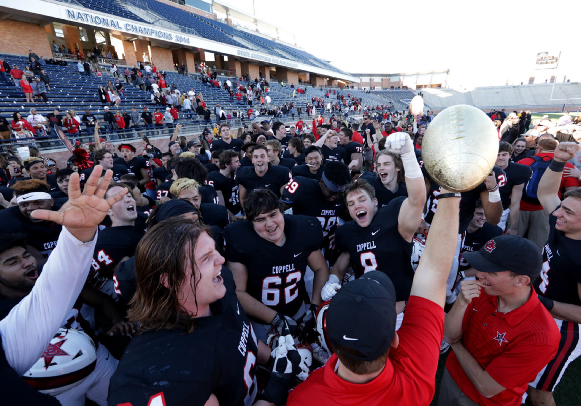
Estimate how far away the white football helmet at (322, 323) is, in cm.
198.9
